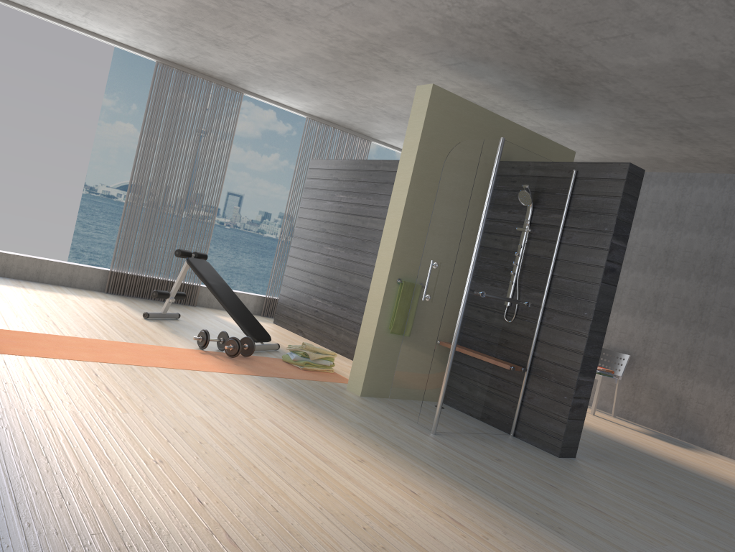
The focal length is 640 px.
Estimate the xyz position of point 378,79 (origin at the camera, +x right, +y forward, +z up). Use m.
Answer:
(0.11, 6.09, 1.88)

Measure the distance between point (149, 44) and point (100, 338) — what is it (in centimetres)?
348

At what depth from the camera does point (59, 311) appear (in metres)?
5.63

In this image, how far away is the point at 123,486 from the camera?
245 centimetres

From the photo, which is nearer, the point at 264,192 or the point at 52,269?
the point at 52,269

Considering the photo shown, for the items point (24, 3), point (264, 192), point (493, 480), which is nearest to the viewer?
point (493, 480)

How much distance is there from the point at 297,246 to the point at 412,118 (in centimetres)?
326

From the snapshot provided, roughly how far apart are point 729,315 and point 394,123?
4251mm

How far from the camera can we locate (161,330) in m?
5.87

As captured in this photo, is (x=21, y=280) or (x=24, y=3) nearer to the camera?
(x=24, y=3)

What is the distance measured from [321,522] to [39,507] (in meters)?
1.02

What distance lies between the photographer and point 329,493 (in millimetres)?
2864

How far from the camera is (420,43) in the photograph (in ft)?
16.0

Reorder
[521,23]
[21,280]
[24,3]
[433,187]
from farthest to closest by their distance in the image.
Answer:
[21,280] → [24,3] → [433,187] → [521,23]

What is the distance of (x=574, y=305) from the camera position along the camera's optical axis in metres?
4.63

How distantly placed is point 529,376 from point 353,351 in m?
2.29

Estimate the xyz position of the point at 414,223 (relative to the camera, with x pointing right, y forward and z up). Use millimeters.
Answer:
(375, 5071, 420)

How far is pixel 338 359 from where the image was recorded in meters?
6.56

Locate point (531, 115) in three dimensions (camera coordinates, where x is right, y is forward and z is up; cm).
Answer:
(157, 610, 154)

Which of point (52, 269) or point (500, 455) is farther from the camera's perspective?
point (52, 269)

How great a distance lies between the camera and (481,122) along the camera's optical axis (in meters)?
5.32

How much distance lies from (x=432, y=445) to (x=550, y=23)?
2.77m

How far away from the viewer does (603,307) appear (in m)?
4.56
